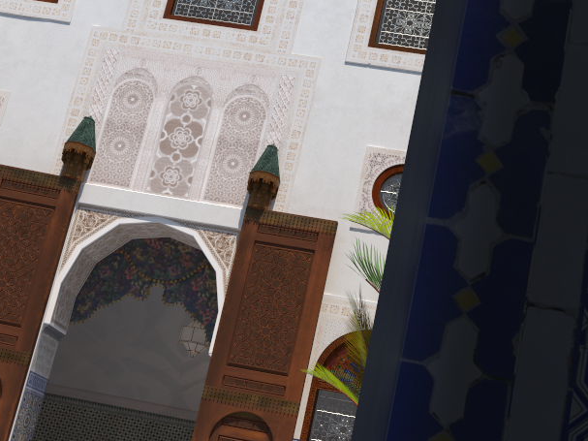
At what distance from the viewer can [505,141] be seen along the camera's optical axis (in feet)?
0.96

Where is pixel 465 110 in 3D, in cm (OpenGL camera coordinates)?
(6, 4, -30)

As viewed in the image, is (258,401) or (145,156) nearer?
(258,401)

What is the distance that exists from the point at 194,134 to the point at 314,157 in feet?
2.60

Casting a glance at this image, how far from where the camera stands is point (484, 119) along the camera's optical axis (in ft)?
0.97

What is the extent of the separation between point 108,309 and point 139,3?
9.43 feet

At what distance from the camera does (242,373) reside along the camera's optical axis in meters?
4.91

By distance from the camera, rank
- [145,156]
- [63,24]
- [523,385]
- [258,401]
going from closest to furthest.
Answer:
[523,385]
[258,401]
[145,156]
[63,24]

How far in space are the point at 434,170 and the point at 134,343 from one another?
295 inches

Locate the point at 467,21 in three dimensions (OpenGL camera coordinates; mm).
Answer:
(61, 69, -309)

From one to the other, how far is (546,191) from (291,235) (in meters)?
4.92

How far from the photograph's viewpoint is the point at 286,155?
5.47 m

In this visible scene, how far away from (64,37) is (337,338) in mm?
2780

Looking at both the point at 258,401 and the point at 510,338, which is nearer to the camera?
the point at 510,338

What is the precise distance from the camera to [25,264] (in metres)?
5.32

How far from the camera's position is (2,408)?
16.4 ft

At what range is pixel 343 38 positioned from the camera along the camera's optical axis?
574 cm

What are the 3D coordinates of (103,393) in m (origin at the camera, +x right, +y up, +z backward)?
(-1.68, -1.51, -7.41)

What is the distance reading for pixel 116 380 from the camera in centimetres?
744

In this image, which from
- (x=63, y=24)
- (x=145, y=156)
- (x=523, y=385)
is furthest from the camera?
(x=63, y=24)

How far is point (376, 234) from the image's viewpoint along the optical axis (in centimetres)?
521

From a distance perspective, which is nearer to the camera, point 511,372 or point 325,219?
point 511,372

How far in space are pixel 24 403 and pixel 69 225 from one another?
44.8 inches
